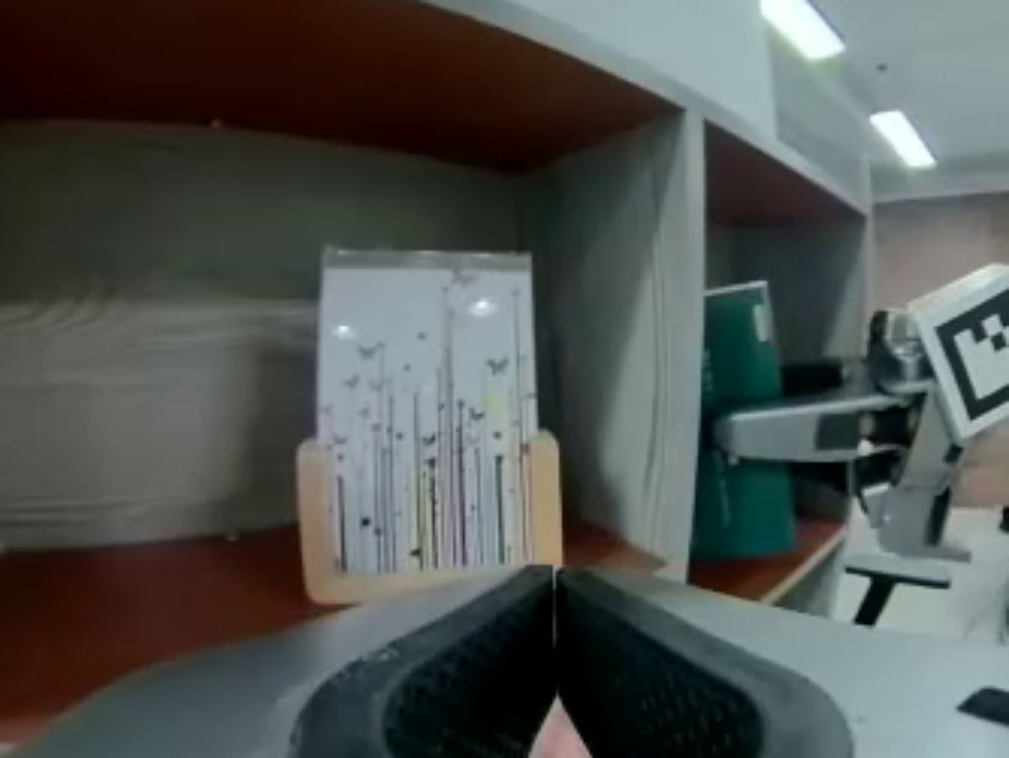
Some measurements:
> What depth would a depth sensor at the camera report for the printed card at <427, 448>? No need to be exact. Reply in plain English.
Looks like 18 centimetres.
> How wide must the gripper open to fit around the printed card at <427, 448>? No need to be exact. Reply in plain English.
It's about 9 centimetres across.
> Please report the distance between the lens and the grey upright divider at <623, 348>. No need to be exact. Reply in plain English.
Approximately 22 centimetres.
> What would the printed card at <427, 448> measure tip to tip? No need to be exact. Reply in plain English.
It comes to about 13 centimetres.
